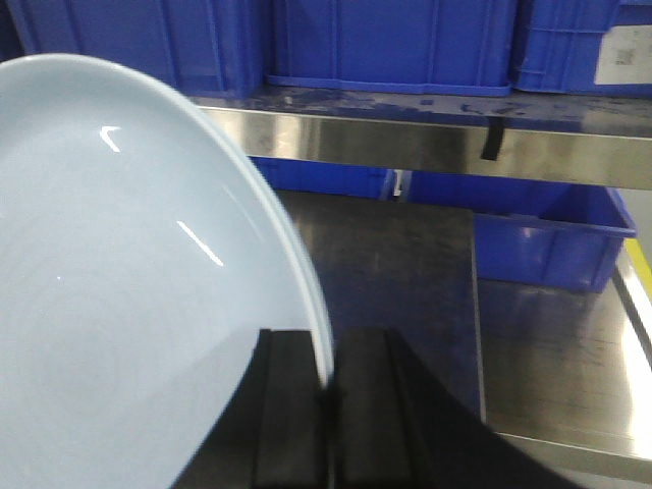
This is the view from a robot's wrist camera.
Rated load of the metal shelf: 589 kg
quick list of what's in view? A large pale rounded object up close, dark gripper fingers, blue plastic crates and metal shelving.
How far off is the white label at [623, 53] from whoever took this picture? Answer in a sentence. The distance from the camera to the white label at [623, 53] is 664 millimeters.
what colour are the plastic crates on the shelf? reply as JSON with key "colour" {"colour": "blue"}
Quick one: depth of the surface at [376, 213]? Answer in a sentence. The range from the camera to the surface at [376, 213] is 599 millimeters.
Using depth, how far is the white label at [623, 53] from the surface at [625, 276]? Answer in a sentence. The white label at [623, 53] and the surface at [625, 276] sit about 631 millimeters from each other.
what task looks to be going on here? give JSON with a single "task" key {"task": "gripping or handling a smooth rounded object near metal shelving"}
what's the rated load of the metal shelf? 589 kg
